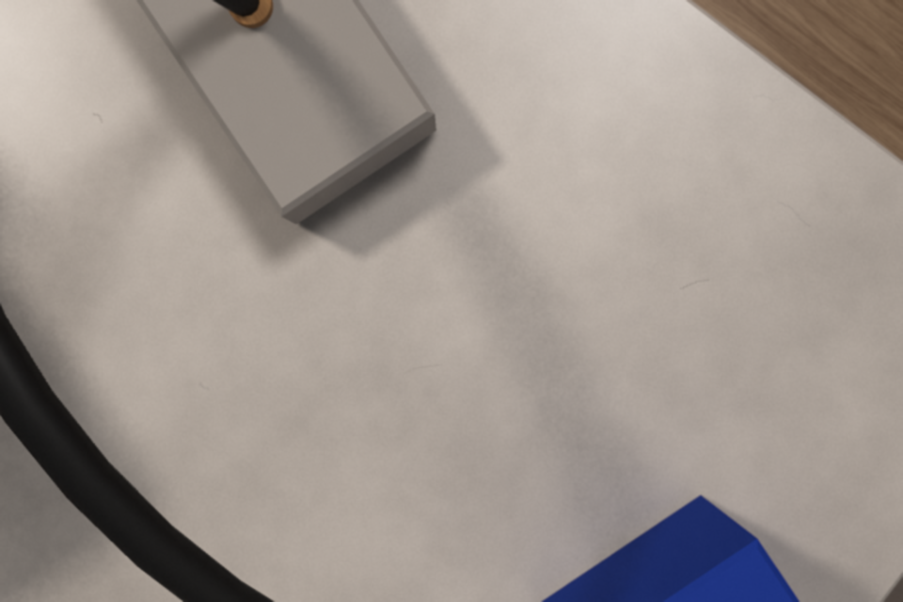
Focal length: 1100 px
Quick one: depth of the surface at [480, 562]? A rough figure will do. Don't use digits.
forty-one centimetres

Distance from camera to the surface at [3, 193]: does it exceed 20 centimetres?
yes

Range to the surface at [650, 521]? A rough figure will do. Don't use digits.
forty-one centimetres

I want to know how far the surface at [5, 138] is from the camera. A rough figure will do. Don't use digits.
forty-one centimetres

I need the actual distance from the surface at [549, 146] to the surface at [646, 592], not the on-screen one. A rough figure will do. Don't use digits.
sixteen centimetres

i need the depth for the surface at [549, 146]
A rough figure will do. Don't use digits.
forty-one centimetres

distance the surface at [815, 545] and the surface at [5, 138]
A rough figure will do. Don't use digits.
thirty-four centimetres

